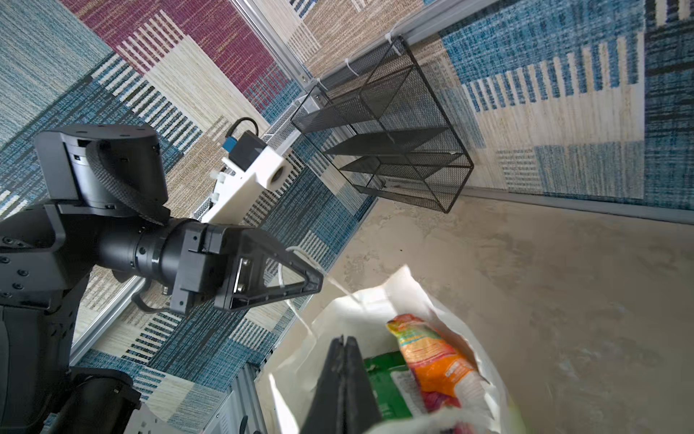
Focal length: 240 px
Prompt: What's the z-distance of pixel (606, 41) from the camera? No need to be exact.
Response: Depth: 29 centimetres.

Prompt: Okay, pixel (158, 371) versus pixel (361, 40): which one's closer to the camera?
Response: Pixel (361, 40) is closer to the camera.

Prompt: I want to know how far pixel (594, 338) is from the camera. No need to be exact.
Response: 33 centimetres or so.

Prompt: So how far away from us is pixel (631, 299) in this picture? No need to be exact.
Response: Roughly 32 centimetres from the viewpoint.

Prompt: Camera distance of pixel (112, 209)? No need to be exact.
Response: About 19 centimetres from the camera.

